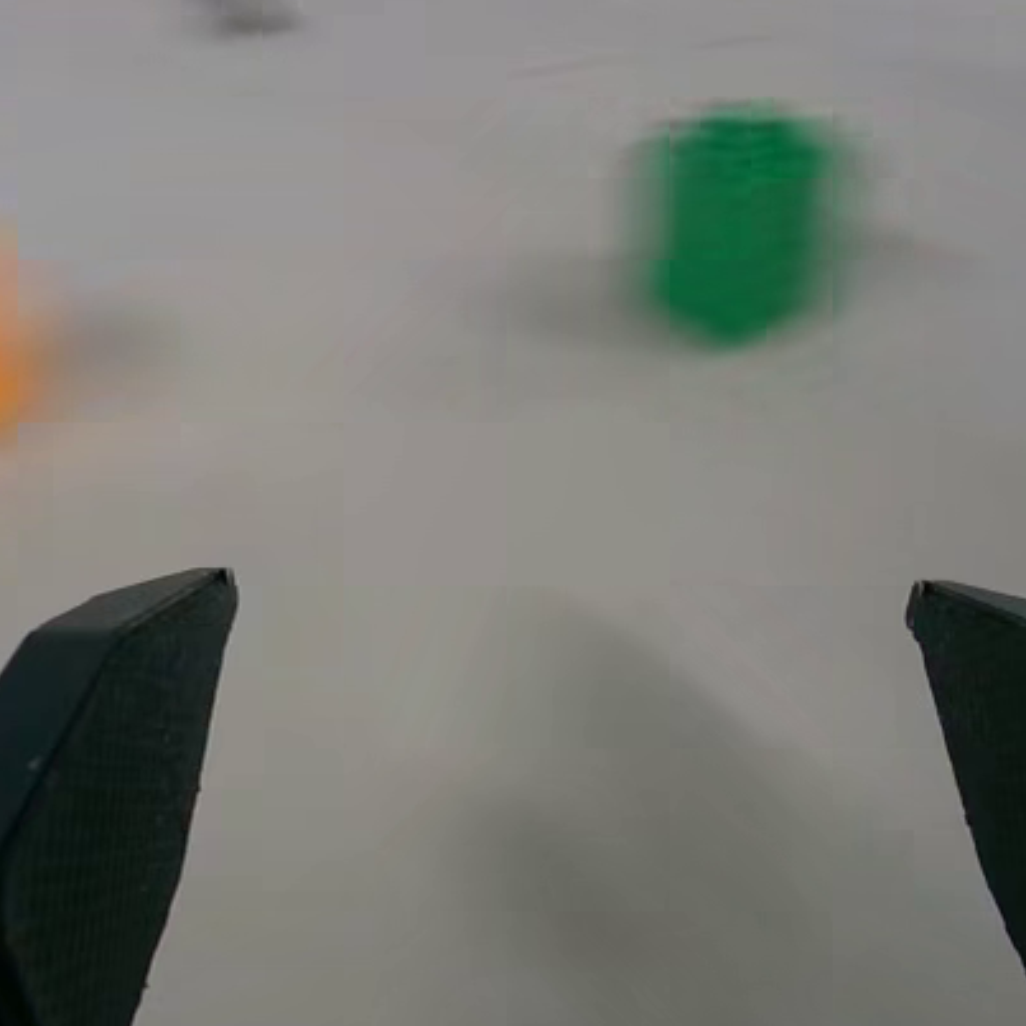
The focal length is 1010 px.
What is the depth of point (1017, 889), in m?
0.081
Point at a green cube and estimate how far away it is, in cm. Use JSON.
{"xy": [742, 176], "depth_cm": 20.7}
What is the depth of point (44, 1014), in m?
0.061
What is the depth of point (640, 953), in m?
0.099
